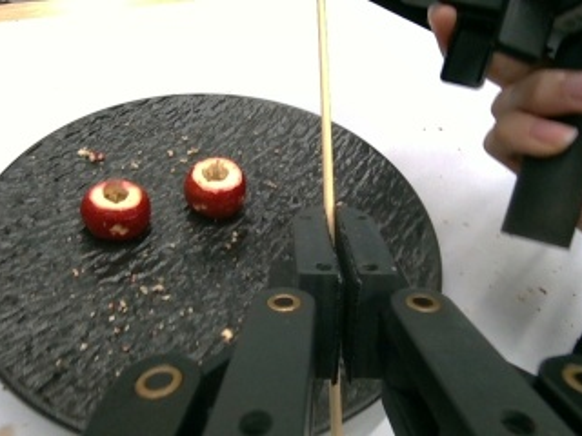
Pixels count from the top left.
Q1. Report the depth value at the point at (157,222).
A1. 19.1 cm

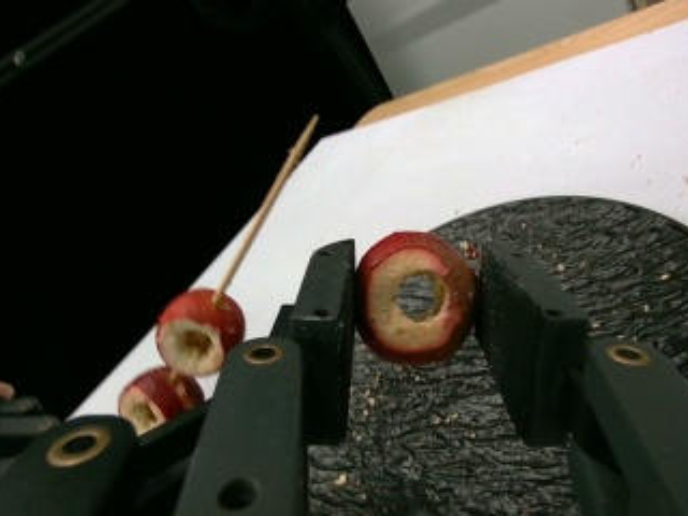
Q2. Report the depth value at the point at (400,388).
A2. 21.1 cm

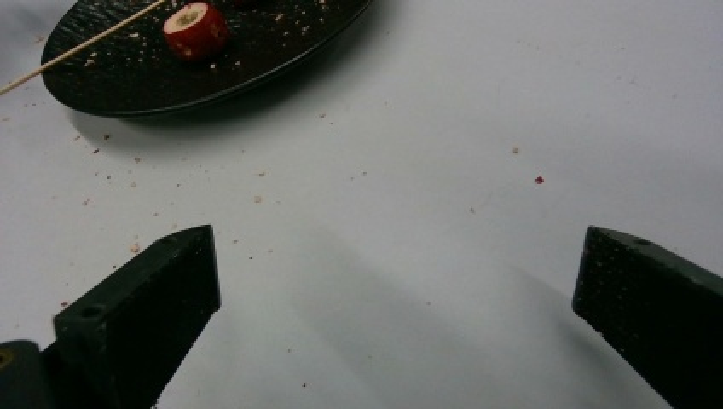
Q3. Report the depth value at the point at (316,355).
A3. 11.3 cm

